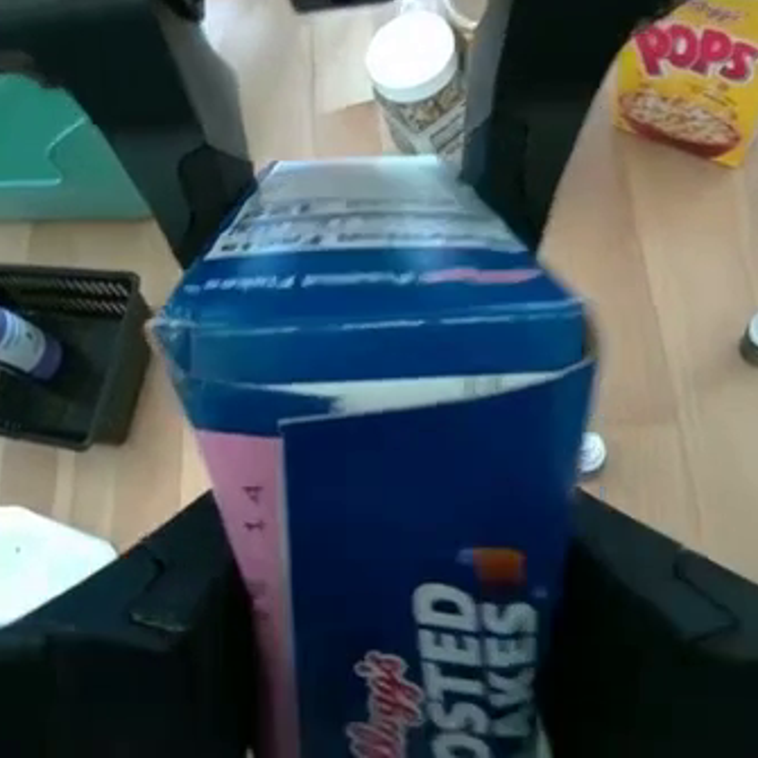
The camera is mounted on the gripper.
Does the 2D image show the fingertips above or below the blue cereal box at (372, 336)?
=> Below.
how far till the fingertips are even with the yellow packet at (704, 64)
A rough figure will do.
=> 28 centimetres.
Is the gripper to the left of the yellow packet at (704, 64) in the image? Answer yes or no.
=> Yes.
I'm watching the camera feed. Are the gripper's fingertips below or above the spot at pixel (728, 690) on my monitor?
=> Above.
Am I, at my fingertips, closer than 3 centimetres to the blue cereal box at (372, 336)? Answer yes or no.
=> No.
